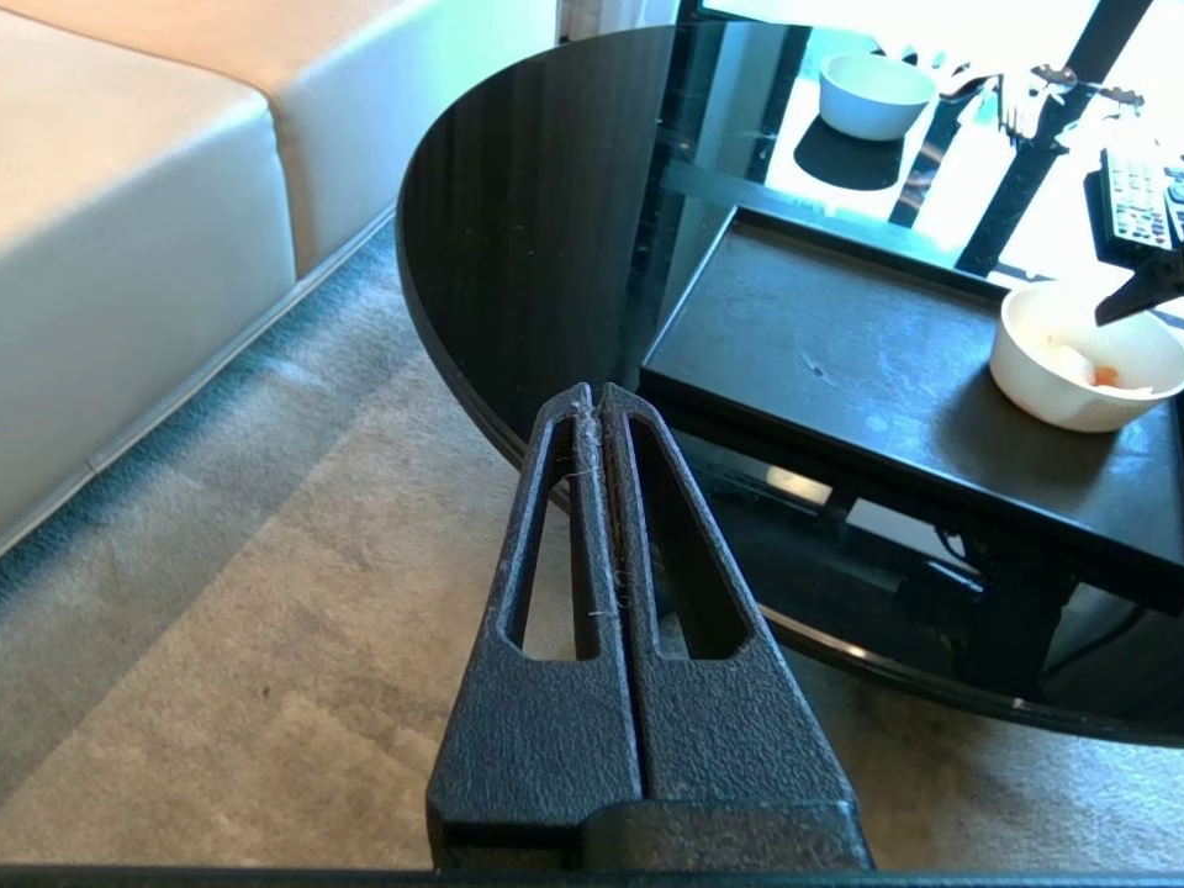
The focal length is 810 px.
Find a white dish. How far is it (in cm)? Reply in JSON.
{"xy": [875, 94], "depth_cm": 86.5}
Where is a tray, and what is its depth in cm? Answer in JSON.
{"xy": [825, 337], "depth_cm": 59.2}
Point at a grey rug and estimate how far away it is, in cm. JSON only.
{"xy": [167, 701], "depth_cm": 83.4}
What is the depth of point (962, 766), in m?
0.836
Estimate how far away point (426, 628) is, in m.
0.910
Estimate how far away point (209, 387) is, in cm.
115.3
